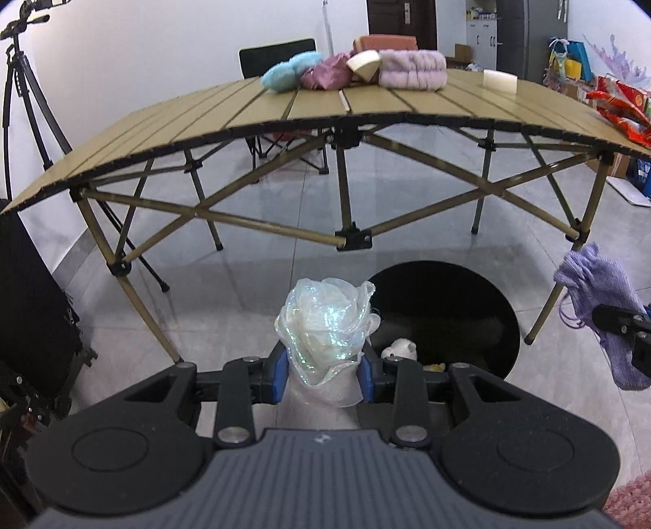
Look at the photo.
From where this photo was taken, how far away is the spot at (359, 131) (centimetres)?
29.8 centimetres
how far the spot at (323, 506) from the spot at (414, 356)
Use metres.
0.506 metres
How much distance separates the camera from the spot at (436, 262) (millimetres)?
412 millimetres
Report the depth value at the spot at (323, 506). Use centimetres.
4.0 centimetres
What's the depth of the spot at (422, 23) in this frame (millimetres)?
2825 millimetres
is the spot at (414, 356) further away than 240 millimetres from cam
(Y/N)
Y
